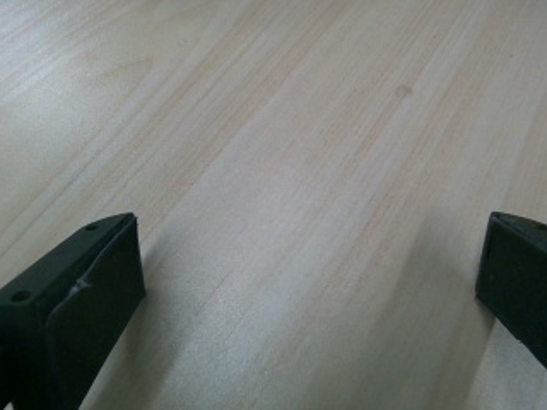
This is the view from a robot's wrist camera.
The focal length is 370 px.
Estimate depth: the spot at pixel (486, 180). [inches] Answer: About 4.6in.
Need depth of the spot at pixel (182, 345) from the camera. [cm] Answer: Maybe 9.6cm.
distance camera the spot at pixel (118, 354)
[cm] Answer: It's 9.2cm away.
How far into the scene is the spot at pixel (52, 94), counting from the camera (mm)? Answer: About 136mm from the camera.
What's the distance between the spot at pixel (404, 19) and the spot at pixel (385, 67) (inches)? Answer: Close to 1.1in.
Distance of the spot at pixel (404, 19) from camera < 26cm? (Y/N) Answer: Y.
